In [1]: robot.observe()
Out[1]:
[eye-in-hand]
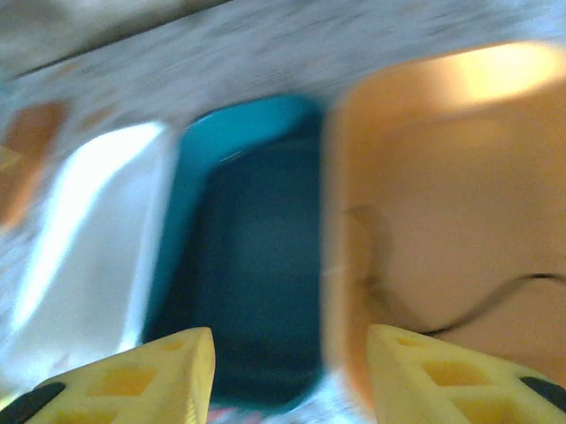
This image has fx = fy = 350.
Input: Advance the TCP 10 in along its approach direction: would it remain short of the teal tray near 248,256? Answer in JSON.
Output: {"estimate": false}
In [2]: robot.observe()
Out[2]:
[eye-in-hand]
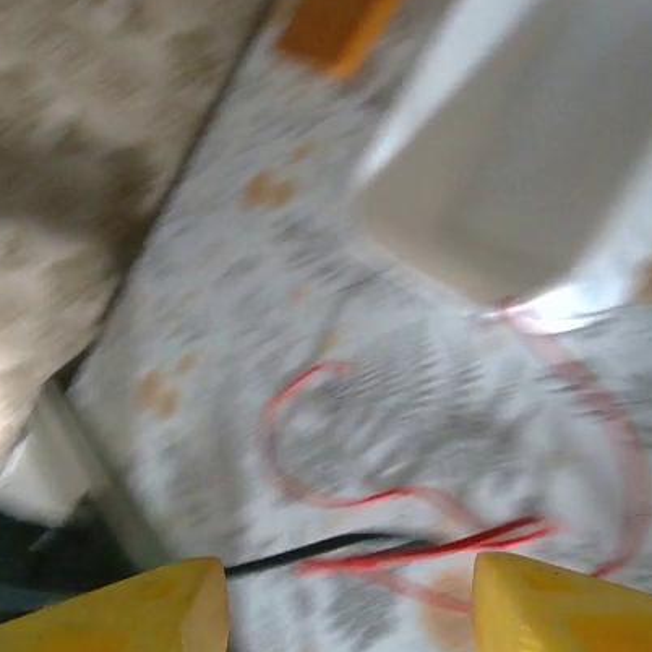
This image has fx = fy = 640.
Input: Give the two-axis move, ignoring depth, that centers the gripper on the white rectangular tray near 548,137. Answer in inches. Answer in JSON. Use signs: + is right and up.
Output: {"right_in": 4.7, "up_in": 1.1}
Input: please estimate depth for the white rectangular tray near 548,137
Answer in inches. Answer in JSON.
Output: {"estimate_in": 14.1}
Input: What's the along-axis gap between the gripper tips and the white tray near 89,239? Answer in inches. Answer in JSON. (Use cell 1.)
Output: {"estimate_in": 11.4}
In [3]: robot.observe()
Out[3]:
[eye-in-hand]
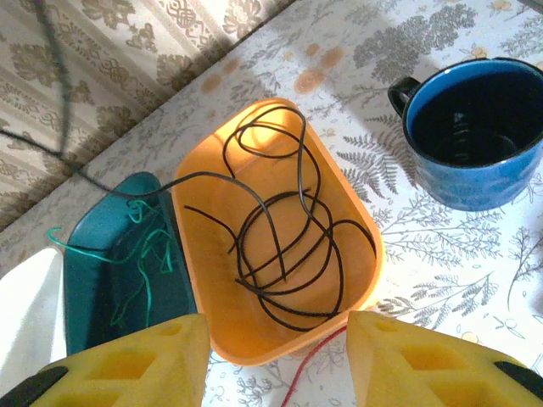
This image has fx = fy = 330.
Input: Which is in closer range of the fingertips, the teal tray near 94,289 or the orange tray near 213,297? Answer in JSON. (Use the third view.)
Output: {"estimate": "orange tray"}
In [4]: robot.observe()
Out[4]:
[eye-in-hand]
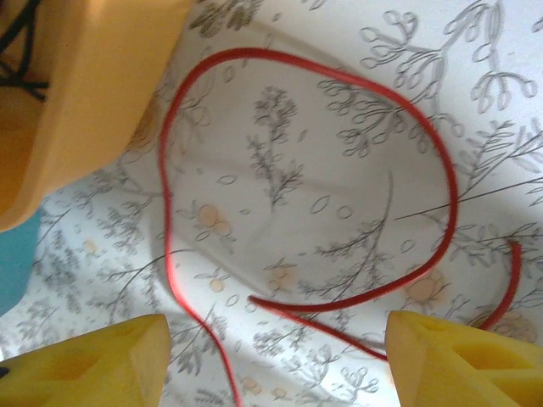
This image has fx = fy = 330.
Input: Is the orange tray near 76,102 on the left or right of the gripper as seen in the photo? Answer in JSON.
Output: {"estimate": "left"}
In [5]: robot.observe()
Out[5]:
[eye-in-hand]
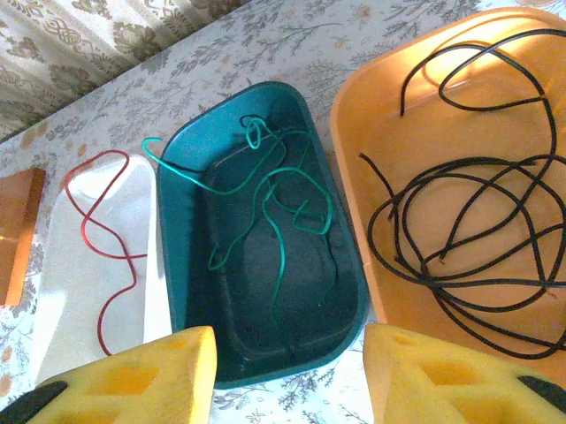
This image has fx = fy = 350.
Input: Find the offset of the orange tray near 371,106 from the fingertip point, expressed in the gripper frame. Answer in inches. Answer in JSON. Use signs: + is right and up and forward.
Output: {"right_in": 2.9, "up_in": 1.1, "forward_in": 9.2}
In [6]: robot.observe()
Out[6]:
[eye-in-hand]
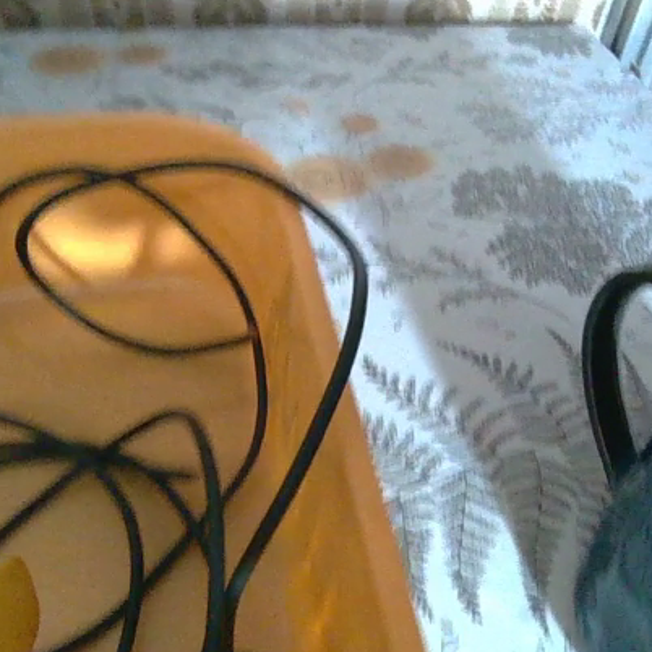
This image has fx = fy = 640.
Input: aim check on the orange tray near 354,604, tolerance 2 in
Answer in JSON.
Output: {"estimate": true}
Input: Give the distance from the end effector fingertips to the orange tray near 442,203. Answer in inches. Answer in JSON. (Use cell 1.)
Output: {"estimate_in": 8.6}
